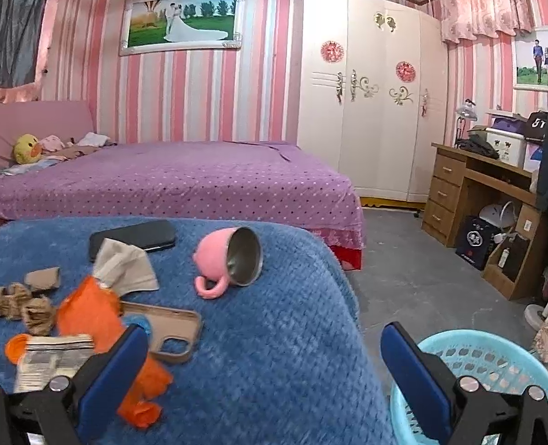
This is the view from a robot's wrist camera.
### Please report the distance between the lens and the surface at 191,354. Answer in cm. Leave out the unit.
25.3

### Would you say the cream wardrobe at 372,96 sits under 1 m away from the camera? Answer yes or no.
no

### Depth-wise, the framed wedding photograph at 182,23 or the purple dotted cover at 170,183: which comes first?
purple dotted cover

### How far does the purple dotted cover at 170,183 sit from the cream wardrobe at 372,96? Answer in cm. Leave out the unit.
210.0

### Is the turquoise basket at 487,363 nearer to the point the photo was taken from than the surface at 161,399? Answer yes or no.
no

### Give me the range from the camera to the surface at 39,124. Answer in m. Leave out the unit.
1.665

